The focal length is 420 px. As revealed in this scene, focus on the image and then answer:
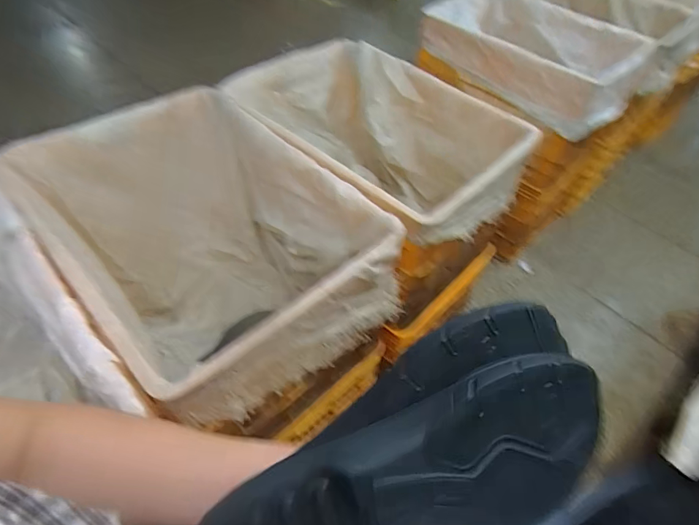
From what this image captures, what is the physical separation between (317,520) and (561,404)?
16.3 cm

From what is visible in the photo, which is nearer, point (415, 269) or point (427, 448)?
point (427, 448)

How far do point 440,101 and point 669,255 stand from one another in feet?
4.508

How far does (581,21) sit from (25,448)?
6.337 ft

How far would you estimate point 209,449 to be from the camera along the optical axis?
30.3 cm

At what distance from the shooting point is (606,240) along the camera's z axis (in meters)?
1.924

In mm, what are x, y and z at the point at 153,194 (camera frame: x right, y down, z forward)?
(-482, -169, 1078)

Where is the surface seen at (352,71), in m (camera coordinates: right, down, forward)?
(0.012, -0.528, 1.165)

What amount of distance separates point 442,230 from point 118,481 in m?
0.647

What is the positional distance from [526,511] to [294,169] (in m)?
0.763

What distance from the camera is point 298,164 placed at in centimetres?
87.3

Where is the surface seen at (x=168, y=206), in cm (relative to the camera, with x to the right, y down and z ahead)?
(-46.1, -14.5, 111.2)

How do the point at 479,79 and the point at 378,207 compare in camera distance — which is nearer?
the point at 378,207

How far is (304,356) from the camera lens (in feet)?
2.371

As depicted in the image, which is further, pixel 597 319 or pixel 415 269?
pixel 597 319

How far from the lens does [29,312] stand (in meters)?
0.909

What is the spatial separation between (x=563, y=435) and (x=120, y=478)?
29.0cm

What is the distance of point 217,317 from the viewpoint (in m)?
1.089

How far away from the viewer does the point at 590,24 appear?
59.47 inches

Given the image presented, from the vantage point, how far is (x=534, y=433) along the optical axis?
0.814 ft

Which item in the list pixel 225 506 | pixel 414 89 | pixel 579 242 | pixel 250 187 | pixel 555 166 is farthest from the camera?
pixel 579 242

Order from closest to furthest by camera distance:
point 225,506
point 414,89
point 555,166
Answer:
point 225,506 < point 414,89 < point 555,166

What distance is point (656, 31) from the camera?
159.8cm
